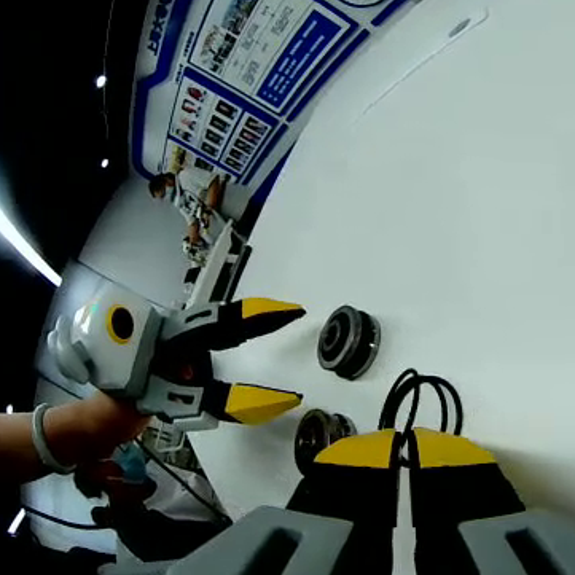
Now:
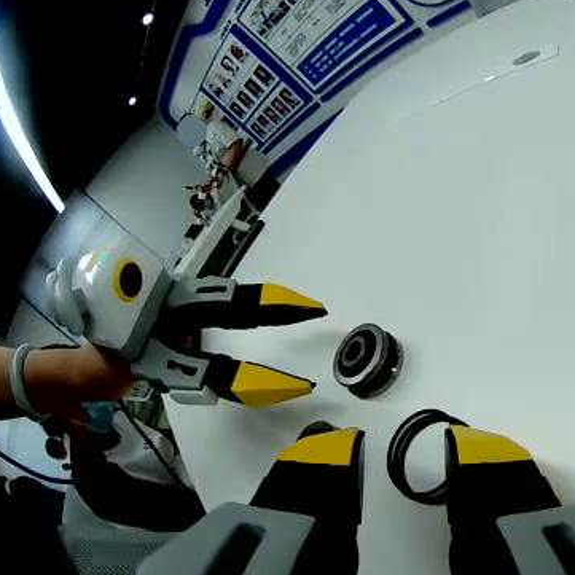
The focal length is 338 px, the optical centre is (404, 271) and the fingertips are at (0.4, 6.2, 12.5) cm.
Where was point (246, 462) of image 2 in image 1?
[269, 479]
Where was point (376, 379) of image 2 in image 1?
[356, 357]
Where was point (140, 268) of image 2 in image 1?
[130, 311]
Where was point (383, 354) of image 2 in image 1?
[357, 331]
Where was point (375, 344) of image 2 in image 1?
[348, 324]
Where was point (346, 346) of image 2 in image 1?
[325, 333]
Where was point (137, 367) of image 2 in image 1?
[142, 403]
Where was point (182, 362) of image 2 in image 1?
[180, 392]
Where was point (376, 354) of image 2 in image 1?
[351, 332]
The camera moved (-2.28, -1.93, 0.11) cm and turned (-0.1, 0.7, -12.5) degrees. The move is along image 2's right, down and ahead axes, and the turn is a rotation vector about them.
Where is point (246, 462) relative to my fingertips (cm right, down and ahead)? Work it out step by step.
In image 1: (269, 479)
Lens distortion: too large to triangulate
Estimated depth: about 22.6 cm
Right of the camera: about -13.2 cm
Down from the camera: about 15.9 cm
Offset = (right, down, depth) - fingertips = (-13.2, 15.9, 22.6) - (0.4, 6.2, 12.5) = (-13.6, 9.7, 10.1) cm
Would closing now pinch that exact spot? no
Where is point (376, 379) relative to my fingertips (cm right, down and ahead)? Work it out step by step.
In image 1: (356, 357)
Lens distortion: small
Corrected for the turn = (356, 357) rotated by (0.1, -0.7, 12.5) degrees = (334, 344)
Disparity in x = 334 - 376 = -42 px
Pixels from centre = 334 - 404 = -70 px
Depth = (focal length * move right - pixels from centre * move ahead) / disparity = (338 * (-2.28) - (-70) * 0.11) / (-42) = (-770.64 - (-7.7)) / (-42) = -762.94 / (-42) = 18.2 cm
Right of the camera: about -1.6 cm
Down from the camera: about 6.1 cm
Offset = (right, down, depth) - fingertips = (-1.6, 6.1, 18.2) - (0.4, 6.2, 12.5) = (-2.0, -0.1, 5.7) cm
Would closing now pinch that exact spot? no
